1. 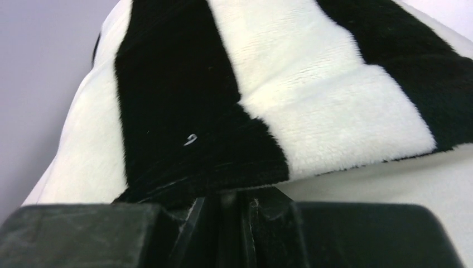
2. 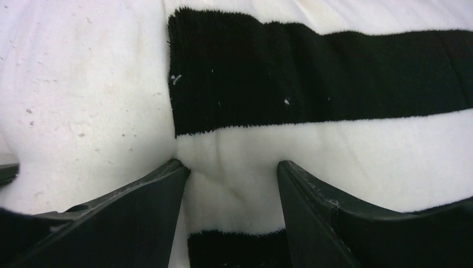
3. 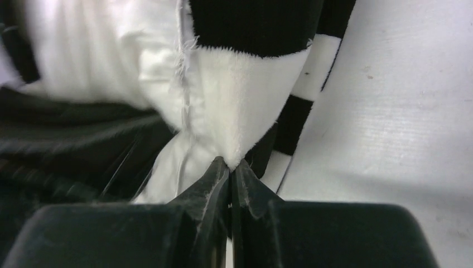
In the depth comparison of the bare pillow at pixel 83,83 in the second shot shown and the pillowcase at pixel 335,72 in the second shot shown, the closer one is the bare pillow.
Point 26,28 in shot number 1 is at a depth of 42.1 centimeters.
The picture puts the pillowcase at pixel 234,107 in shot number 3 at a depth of 13.6 centimeters.
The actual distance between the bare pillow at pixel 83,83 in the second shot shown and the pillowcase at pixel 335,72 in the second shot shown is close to 15.6 centimeters.
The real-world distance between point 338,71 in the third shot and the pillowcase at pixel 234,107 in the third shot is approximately 11.8 centimeters.
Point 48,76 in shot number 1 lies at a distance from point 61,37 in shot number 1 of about 8.1 centimeters.
